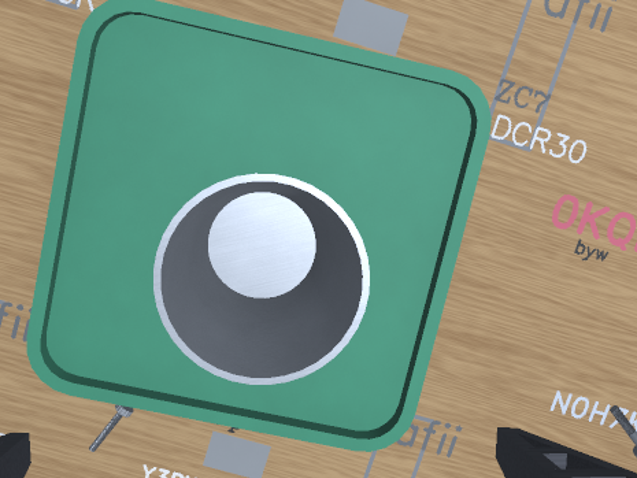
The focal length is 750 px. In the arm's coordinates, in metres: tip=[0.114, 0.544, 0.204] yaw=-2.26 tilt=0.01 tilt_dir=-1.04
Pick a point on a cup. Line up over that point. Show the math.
Cup: pixel (260, 278)
Spot straight below the gripper: (263, 241)
Error right in the image: about -0.002 m
Error up in the image: about -0.020 m
Image right, in the arm's axes = (cos(yaw), sin(yaw)) = (cos(-2.26), sin(-2.26)) = (-0.636, -0.772)
Image up, in the arm's axes = (-sin(yaw), cos(yaw)) = (0.772, -0.636)
Move = error right * image right + error up * image up = -0.002 * (-0.636, -0.772) + (-0.020) * (0.772, -0.636) = (-0.014, 0.014) m
Goal = tip + move = (0.114, 0.544) + (-0.014, 0.014) = (0.100, 0.558) m
Distance to move = sqrt((-0.014)^2 + 0.014^2) = 0.01980 m
Lined up before moving (within 0.02 m)? 0.01980 < 0.02, so yes
